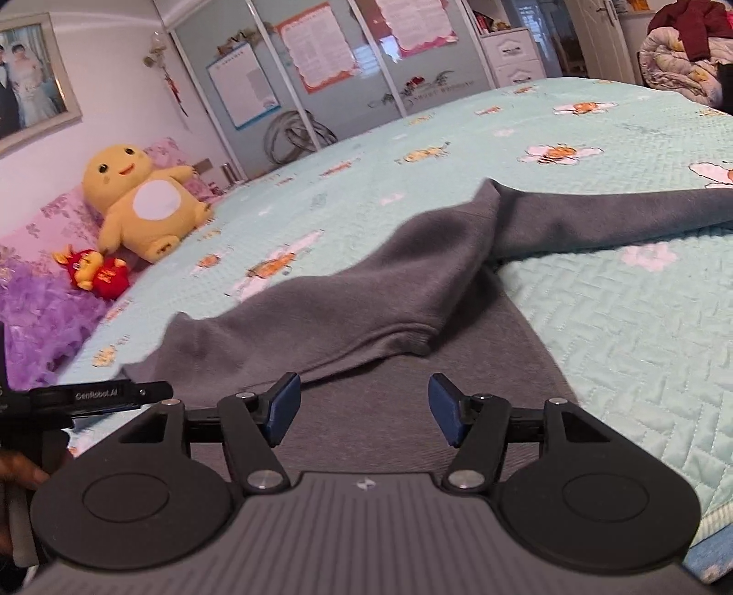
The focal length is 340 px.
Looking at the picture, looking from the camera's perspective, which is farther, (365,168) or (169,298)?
(365,168)

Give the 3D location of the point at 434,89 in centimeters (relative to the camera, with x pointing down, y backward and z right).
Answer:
(-142.5, -196.9, 44.9)

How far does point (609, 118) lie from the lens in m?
0.531

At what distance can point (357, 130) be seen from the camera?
2.236 metres

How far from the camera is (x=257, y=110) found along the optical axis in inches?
85.19

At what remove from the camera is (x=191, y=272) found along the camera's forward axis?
29.90 inches

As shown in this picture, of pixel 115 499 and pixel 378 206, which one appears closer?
pixel 115 499

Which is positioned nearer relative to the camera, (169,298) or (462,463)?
(462,463)

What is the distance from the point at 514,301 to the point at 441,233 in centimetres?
8.2

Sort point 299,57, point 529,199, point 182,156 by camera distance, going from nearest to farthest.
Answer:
1. point 529,199
2. point 182,156
3. point 299,57

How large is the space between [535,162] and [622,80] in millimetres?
2385

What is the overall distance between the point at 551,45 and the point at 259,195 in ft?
13.063

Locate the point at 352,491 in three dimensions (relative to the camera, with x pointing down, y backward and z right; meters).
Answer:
(0.034, -0.054, -0.003)

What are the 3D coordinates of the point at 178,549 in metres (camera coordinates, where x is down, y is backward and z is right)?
(0.038, -0.035, -0.028)

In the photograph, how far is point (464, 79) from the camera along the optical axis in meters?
1.892

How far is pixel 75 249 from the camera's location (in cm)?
97.7

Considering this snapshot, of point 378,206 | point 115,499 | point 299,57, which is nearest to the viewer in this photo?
point 115,499

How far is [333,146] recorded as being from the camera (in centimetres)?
145.5

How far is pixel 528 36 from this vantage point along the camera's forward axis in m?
1.591

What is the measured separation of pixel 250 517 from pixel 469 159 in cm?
67.0

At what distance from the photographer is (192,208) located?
1.293m

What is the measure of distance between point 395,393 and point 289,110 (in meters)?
2.474

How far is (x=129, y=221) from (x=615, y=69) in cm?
317.5
